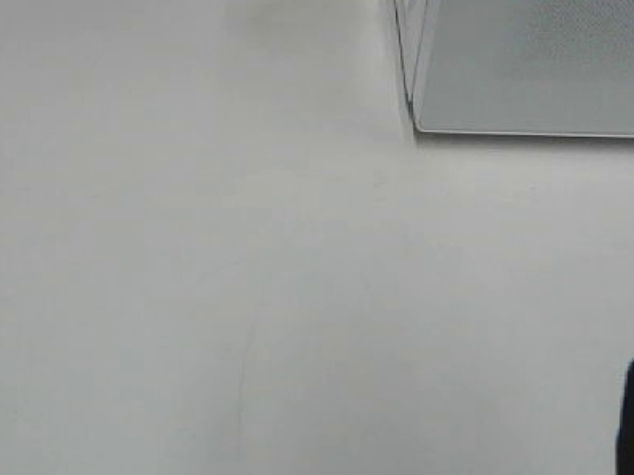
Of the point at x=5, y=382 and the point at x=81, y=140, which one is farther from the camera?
The point at x=81, y=140, it's more distant.
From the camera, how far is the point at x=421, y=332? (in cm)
43.8 cm from the camera.
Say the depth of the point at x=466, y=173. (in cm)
52.0 cm from the camera.
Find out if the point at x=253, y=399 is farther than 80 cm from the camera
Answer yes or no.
No
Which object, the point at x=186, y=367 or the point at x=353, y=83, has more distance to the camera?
The point at x=353, y=83 is the more distant one.
